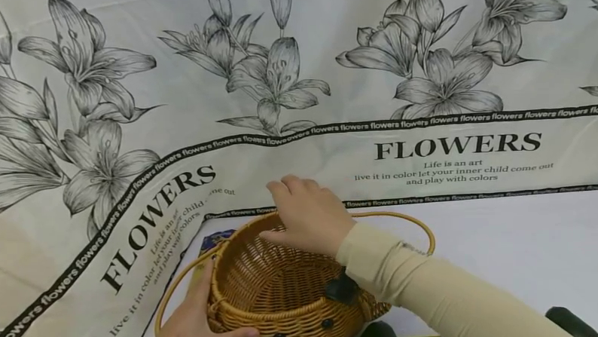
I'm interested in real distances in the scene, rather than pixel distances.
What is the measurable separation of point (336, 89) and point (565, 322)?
0.493m

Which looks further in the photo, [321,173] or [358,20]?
[321,173]

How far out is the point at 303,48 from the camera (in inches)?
21.82

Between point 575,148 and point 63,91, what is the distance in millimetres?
810

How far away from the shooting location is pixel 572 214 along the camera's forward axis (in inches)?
23.98

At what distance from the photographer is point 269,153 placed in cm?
70.5

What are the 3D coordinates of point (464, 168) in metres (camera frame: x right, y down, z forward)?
(0.320, 0.000, 0.665)

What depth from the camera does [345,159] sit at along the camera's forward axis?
27.58 inches

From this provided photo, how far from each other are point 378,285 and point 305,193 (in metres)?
0.149

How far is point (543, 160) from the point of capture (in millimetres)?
633

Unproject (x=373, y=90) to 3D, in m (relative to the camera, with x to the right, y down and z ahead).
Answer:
(0.126, -0.147, 0.604)

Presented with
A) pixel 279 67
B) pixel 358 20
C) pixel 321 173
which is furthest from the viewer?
pixel 321 173

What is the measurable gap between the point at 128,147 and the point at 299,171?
0.291 meters

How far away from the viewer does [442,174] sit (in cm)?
68.5

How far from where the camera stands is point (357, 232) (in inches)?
14.28

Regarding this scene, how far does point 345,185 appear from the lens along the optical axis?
2.414ft

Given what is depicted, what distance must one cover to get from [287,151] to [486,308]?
1.586ft

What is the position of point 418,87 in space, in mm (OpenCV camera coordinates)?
(197, -149, 579)

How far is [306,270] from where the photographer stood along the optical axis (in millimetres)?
630

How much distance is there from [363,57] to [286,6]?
14.0 cm

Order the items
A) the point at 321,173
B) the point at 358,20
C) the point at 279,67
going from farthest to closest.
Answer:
the point at 321,173 > the point at 279,67 > the point at 358,20
